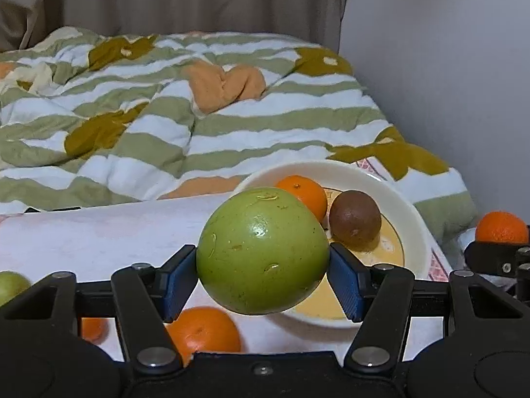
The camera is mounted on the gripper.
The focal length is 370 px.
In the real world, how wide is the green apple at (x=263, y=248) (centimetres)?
5.0
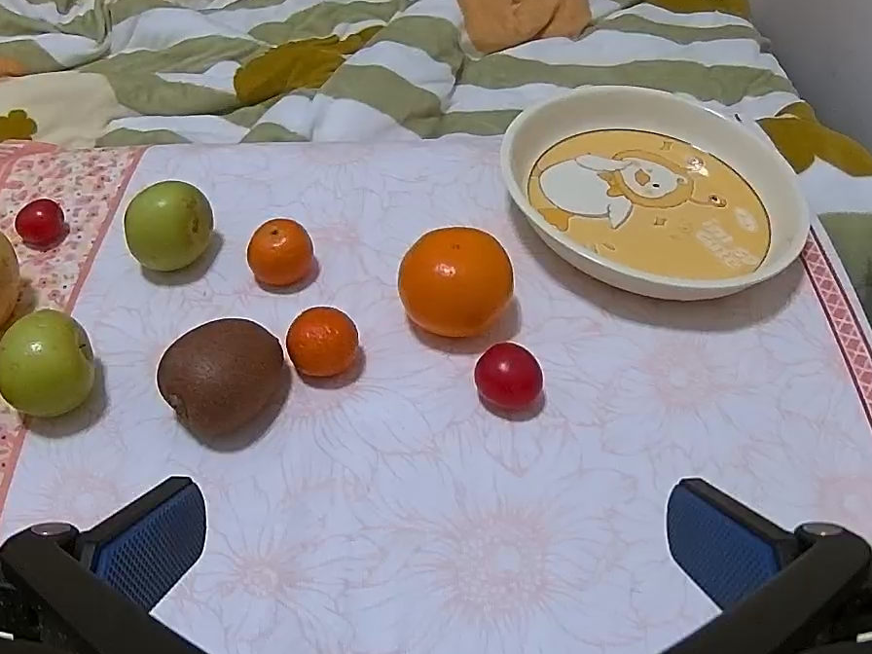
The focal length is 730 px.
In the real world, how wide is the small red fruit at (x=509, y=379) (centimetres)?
3.4
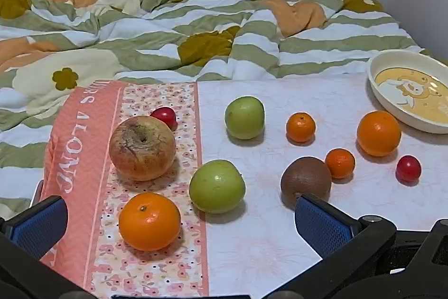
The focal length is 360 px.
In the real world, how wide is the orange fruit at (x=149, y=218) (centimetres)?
5.7
